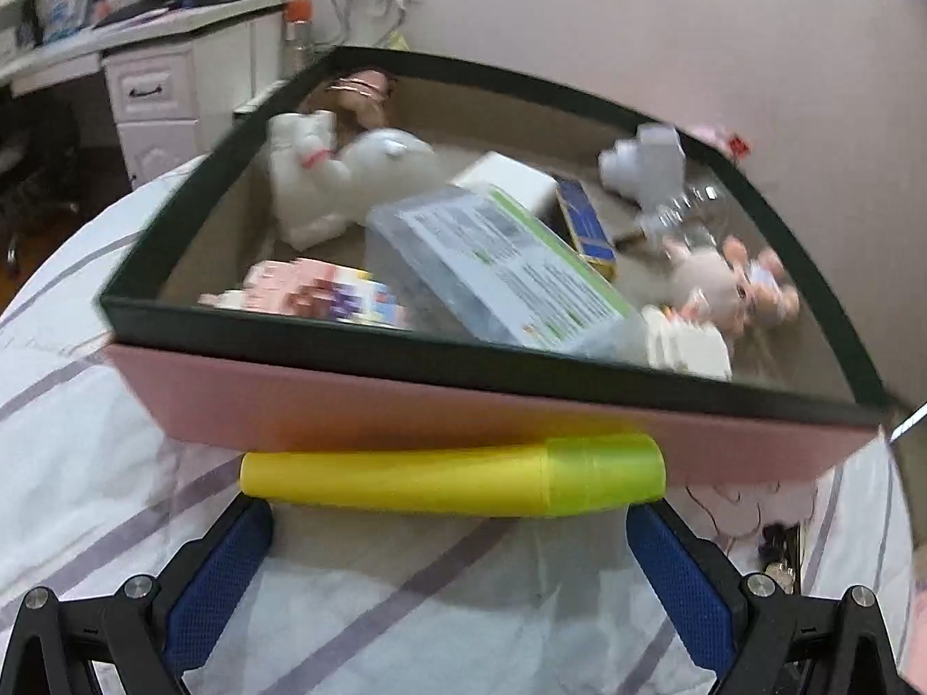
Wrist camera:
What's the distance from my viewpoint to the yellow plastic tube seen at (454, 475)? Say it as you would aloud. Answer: Four inches.
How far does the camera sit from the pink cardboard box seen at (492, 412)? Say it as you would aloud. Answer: Four inches.
